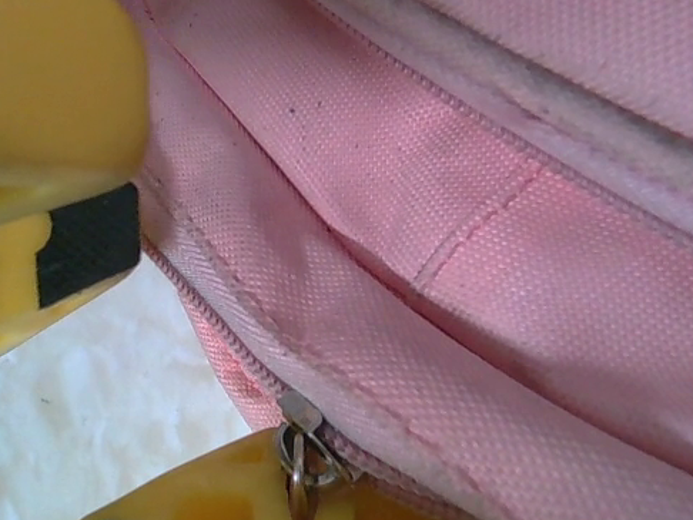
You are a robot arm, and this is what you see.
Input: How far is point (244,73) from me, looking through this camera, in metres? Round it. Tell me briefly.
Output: Point (244,73) appears at a camera distance of 0.09m.
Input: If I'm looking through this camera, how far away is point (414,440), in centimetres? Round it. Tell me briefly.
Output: Point (414,440) has a depth from the camera of 6cm.
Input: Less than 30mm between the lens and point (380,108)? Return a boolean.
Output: false
